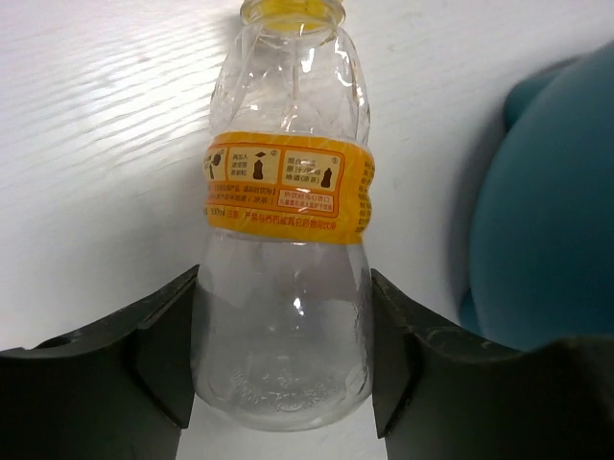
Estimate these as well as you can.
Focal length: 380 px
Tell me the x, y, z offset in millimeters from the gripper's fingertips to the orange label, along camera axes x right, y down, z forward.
(-1, -30, -44)

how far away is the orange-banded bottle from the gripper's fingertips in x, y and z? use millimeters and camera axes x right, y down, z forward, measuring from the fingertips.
(0, 13, -39)

